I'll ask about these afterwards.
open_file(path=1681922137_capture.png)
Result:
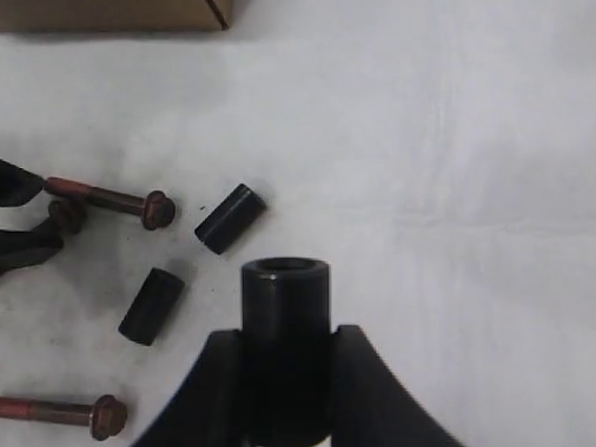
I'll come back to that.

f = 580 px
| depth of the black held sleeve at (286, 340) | 10.6 cm |
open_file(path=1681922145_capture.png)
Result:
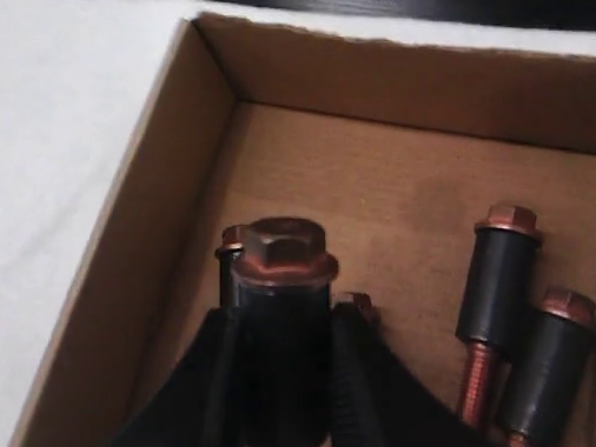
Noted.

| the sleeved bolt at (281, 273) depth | 10.2 cm |
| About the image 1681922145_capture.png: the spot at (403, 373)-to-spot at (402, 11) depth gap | 16.2 cm |
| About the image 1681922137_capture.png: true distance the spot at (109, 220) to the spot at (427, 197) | 15.7 cm |
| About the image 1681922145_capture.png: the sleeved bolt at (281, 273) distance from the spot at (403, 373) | 2.6 cm |
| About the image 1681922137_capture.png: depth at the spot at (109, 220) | 29.2 cm |
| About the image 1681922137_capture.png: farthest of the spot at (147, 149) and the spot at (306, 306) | the spot at (147, 149) |
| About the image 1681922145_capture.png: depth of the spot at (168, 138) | 20.0 cm |
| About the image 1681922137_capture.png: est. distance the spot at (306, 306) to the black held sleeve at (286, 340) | 0.7 cm |
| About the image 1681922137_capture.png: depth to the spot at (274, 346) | 10.6 cm |
